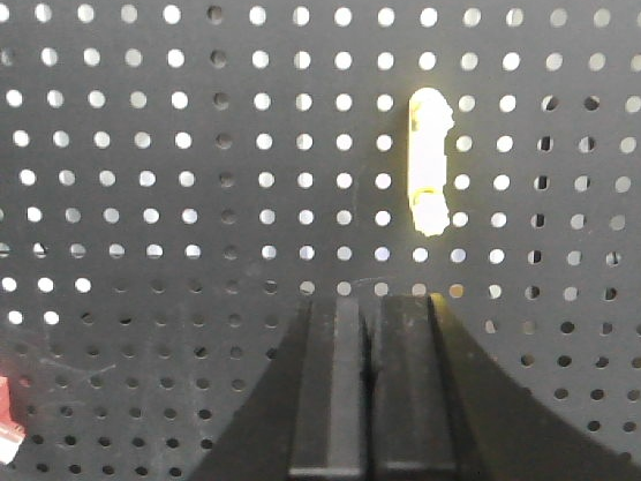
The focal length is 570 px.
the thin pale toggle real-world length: 6 centimeters.
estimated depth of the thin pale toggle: 21 centimeters.
